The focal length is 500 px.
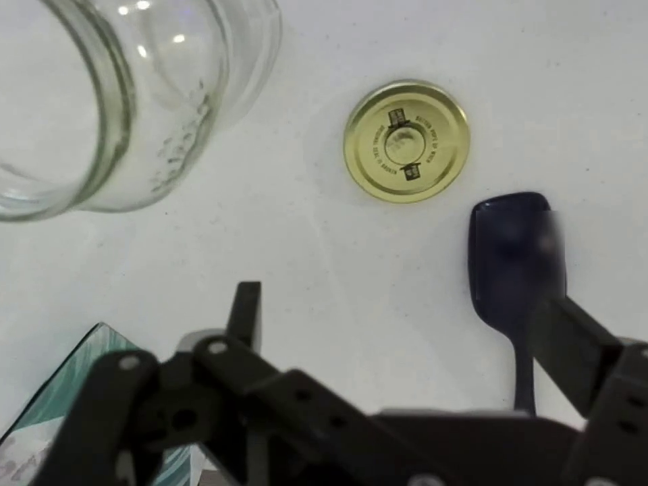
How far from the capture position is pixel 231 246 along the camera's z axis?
31.3 cm

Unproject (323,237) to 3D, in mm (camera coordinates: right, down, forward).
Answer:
(0, -3, 305)

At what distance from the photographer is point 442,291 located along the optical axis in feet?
1.033

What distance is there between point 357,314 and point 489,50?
17.5 cm

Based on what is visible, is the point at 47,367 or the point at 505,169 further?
the point at 47,367

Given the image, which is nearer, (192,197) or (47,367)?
(192,197)

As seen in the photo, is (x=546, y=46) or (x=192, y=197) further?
(x=192, y=197)

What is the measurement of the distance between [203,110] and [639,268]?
0.875 feet

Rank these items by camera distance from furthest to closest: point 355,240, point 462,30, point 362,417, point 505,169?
point 355,240
point 505,169
point 462,30
point 362,417

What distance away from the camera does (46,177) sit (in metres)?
0.300

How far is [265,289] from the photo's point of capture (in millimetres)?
326

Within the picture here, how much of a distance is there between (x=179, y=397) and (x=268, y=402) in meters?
0.031

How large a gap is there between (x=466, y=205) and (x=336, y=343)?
12.8cm

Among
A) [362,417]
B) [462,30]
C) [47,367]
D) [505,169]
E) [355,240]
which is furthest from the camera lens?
[47,367]

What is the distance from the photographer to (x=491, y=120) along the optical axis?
0.265 metres

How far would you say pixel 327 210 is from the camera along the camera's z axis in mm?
297

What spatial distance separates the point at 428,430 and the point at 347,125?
20.3 centimetres

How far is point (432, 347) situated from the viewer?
0.336 metres

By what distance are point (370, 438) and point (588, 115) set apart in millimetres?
242

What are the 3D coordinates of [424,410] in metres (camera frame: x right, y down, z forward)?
(0.074, 0.124, 0.366)

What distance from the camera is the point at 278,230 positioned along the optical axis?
0.305m

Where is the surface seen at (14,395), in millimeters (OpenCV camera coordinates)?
(-247, 122, 388)

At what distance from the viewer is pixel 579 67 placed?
250mm
